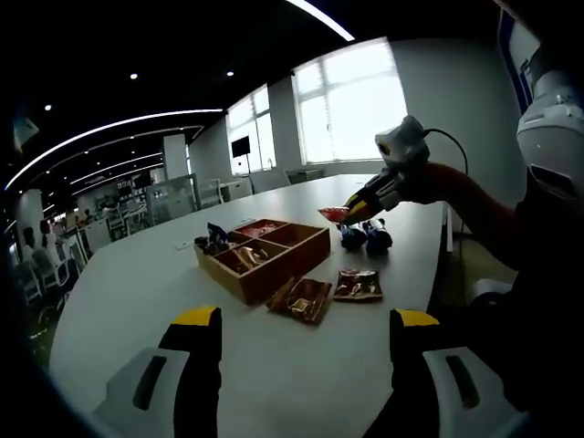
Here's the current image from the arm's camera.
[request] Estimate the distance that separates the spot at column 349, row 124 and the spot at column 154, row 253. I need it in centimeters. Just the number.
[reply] 263.0
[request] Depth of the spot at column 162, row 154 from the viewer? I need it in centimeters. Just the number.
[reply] 419.2
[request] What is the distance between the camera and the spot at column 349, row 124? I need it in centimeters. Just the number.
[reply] 235.6
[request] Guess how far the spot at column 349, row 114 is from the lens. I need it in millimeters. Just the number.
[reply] 2291
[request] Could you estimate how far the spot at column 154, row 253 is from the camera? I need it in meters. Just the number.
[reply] 0.458
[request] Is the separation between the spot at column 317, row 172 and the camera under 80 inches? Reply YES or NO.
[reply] NO.
